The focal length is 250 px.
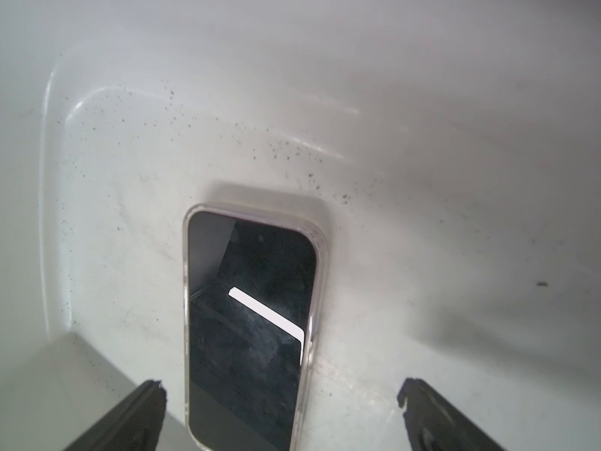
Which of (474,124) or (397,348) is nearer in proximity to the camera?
(474,124)

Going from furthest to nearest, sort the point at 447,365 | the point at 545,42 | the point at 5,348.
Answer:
the point at 5,348 > the point at 447,365 > the point at 545,42

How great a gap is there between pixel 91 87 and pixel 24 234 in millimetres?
98

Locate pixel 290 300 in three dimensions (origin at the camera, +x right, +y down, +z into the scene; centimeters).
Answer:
(-0.5, 3.5, 12.3)

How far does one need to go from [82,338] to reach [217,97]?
0.698ft

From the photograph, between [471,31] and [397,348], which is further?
[397,348]

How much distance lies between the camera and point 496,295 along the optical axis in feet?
0.333

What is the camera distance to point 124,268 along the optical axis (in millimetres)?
167

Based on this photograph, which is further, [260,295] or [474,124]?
[260,295]

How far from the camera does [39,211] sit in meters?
0.154

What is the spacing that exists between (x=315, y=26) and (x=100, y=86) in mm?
127

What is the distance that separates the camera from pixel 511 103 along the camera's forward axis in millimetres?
90

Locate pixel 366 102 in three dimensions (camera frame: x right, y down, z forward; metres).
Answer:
(0.025, -0.044, 0.103)

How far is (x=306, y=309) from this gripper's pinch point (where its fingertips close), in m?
0.035

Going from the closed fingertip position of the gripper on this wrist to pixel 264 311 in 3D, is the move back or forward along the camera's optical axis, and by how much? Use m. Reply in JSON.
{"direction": "forward", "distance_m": 0.037}

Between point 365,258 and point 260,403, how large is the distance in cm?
10.1

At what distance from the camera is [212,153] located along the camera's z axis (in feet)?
0.421

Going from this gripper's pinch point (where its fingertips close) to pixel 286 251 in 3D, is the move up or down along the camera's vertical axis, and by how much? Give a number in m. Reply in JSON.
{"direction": "up", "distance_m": 0.044}

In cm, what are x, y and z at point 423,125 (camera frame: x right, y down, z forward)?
(4.5, -3.4, 9.8)

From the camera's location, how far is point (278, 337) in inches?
5.10

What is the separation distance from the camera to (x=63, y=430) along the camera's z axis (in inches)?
6.49

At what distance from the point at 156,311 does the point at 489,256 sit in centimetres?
18.7

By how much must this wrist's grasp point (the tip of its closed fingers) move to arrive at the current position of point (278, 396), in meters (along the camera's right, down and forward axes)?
(-0.007, 0.033, 0.044)

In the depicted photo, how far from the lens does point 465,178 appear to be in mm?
98

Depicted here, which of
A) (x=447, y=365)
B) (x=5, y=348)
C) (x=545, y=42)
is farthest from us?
(x=5, y=348)

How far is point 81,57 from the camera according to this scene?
0.140m

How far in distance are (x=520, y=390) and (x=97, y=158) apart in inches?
9.63
